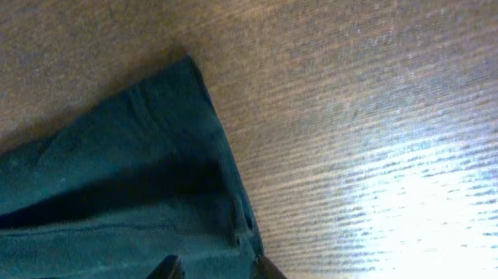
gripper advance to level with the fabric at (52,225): 5.6 cm
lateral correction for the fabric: Left
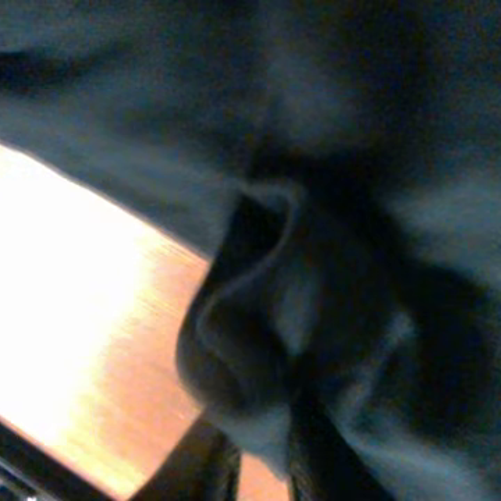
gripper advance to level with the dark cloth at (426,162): 1.6 cm
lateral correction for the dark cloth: Right
